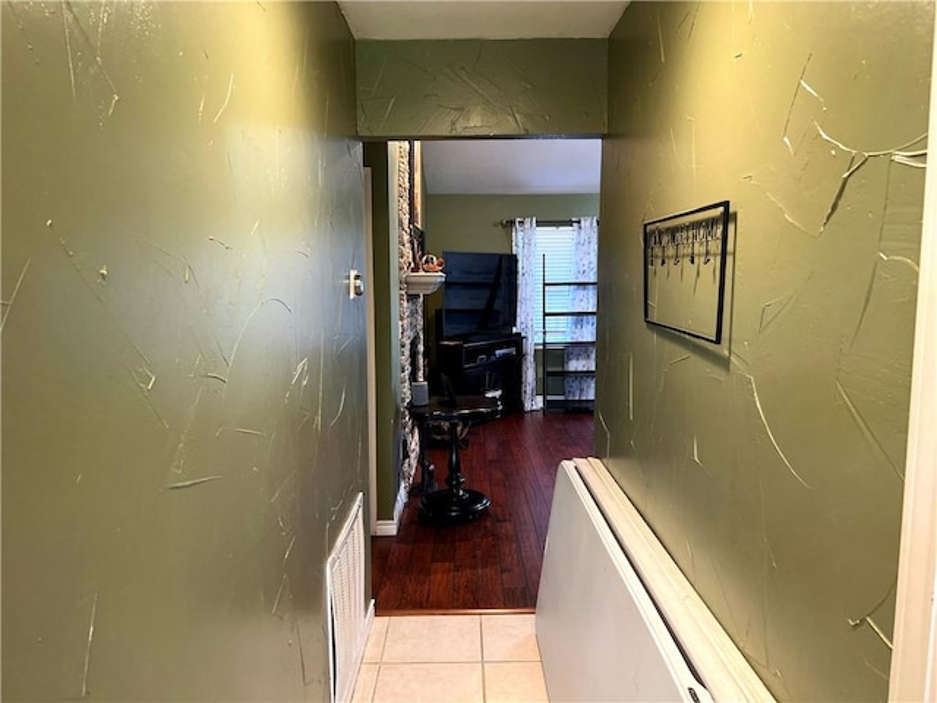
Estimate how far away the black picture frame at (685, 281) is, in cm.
139.2
